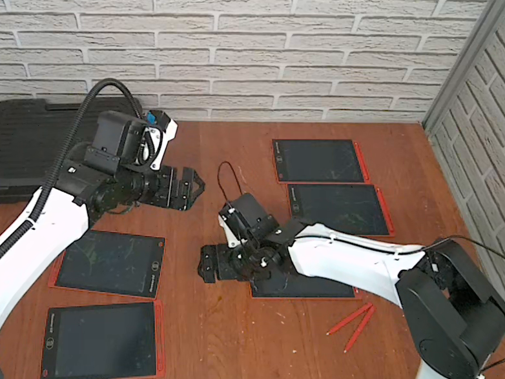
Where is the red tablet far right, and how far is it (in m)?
(296, 159), 1.158 m
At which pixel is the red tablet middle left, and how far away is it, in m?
(132, 265), 0.967 m
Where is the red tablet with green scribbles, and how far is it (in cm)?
(364, 206), 107.2 cm
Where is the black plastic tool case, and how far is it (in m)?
(23, 142), 1.087 m
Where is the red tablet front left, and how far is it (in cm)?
(95, 341), 135.8 cm
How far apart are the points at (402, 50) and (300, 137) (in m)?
0.31
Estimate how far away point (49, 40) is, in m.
1.08
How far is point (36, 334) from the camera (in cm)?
88.1
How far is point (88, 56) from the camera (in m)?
1.12
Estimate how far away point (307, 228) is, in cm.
67.2
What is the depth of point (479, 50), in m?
1.05
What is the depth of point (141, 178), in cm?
68.3
